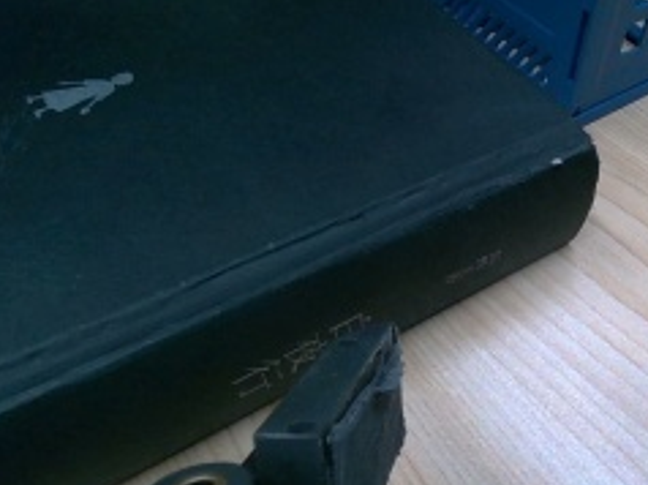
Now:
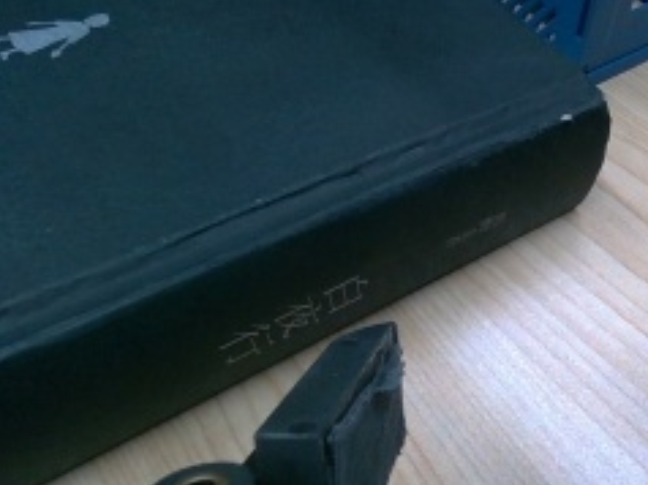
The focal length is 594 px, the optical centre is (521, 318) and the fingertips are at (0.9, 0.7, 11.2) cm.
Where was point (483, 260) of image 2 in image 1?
[480, 294]
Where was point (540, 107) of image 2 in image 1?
[532, 152]
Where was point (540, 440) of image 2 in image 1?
[535, 466]
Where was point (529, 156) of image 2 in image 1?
[522, 198]
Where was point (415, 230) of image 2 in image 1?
[415, 269]
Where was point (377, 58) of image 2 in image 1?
[379, 108]
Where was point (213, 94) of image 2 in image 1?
[228, 145]
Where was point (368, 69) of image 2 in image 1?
[372, 119]
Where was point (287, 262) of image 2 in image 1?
[296, 302]
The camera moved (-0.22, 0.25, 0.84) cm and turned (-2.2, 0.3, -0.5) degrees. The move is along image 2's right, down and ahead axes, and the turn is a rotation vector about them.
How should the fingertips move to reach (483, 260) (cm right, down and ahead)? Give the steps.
Same point in image 1: (480, 294)
Lens distortion: small
Without the rotation = (480, 294) rotated by (2.2, -0.3, 0.5) degrees = (477, 271)
Disparity in y = 271 - 260 = 11 px
Pixels from centre = 271 - 318 = -47 px
Depth = (focal length · move down - pixels from centre · move ahead) / disparity = (594 · 0.25 - (-47) · 0.84) / 11 = (148.5 - (-39.48)) / 11 = 187.98 / 11 = 17.1 cm
Right of the camera = (x - centre x) · depth / focal length = (483 - 521) · 17.1 / 594 = -1.1 cm
Down from the camera = (y - centre y) · depth / focal length = (260 - 318) · 17.1 / 594 = -1.7 cm
Offset = (right, down, depth) - fingertips = (-1.1, -1.7, 17.1) - (0.9, 0.7, 11.2) = (-2.0, -2.4, 5.9) cm
If I closed now, would that point be between the fingertips? no
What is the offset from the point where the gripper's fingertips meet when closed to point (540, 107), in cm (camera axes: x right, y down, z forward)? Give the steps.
Same point in image 1: (532, 152)
Lens distortion: small
Without the rotation = (532, 152) rotated by (2.2, -0.3, 0.5) degrees = (531, 127)
Disparity in y = 127 - 107 = 20 px
Pixels from centre = 127 - 318 = -191 px
Depth = (focal length · move down - pixels from centre · move ahead) / disparity = (594 · 0.25 - (-191) · 0.84) / 20 = (148.5 - (-160.44)) / 20 = 308.94 / 20 = 15.4 cm
Right of the camera = (x - centre x) · depth / focal length = (540 - 521) · 15.4 / 594 = 0.5 cm
Down from the camera = (y - centre y) · depth / focal length = (107 - 318) · 15.4 / 594 = -5.5 cm
Offset = (right, down, depth) - fingertips = (0.5, -5.5, 15.4) - (0.9, 0.7, 11.2) = (-0.4, -6.2, 4.2) cm
If I closed now, would that point be between the fingertips? no
